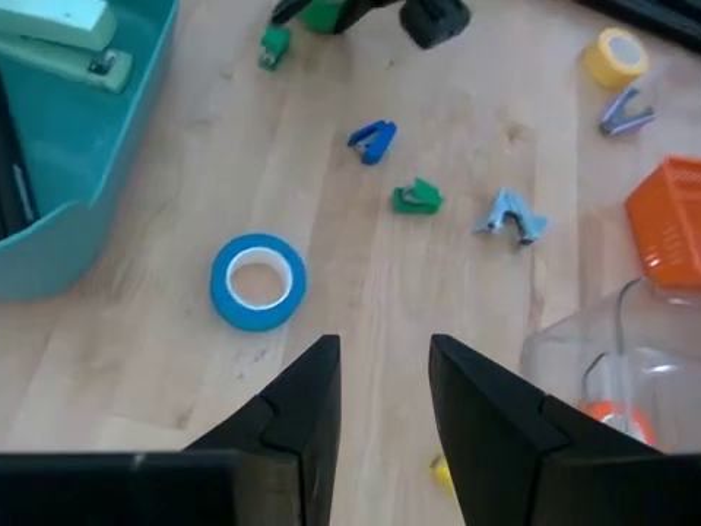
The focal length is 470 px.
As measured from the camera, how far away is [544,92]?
18.93 inches

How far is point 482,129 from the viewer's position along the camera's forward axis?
0.44 m

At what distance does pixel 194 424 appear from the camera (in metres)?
0.29

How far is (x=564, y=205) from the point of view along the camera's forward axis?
0.44m

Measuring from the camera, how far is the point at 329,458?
0.269 ft

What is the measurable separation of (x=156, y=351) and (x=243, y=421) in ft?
0.84

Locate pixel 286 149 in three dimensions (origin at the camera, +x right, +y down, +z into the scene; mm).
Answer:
(-50, -89, 372)

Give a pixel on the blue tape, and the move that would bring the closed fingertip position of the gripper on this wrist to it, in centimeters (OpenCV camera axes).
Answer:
(257, 281), offset (-7.1, -0.8, 21.1)

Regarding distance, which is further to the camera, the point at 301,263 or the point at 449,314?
the point at 449,314

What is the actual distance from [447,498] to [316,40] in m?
0.38

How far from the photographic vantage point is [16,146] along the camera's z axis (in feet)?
0.95

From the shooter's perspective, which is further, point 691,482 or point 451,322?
point 451,322

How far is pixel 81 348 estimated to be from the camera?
0.28 metres

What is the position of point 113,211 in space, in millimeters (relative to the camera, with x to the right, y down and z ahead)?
(-150, -33, 295)

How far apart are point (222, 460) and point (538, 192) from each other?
44.3cm

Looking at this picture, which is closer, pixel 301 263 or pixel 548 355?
pixel 301 263

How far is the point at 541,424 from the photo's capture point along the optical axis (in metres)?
0.07

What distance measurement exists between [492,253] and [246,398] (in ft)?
0.75
